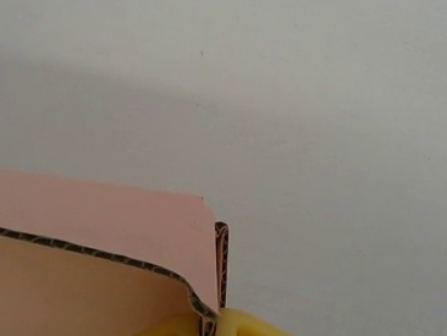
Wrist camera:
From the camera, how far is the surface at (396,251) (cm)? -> 22.3 centimetres
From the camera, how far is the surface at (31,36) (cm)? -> 22.3 centimetres
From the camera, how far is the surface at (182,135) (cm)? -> 22.2 centimetres
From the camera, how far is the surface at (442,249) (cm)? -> 22.7 centimetres
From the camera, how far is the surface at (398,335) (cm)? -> 21.1 centimetres
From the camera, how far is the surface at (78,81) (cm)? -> 22.1 centimetres
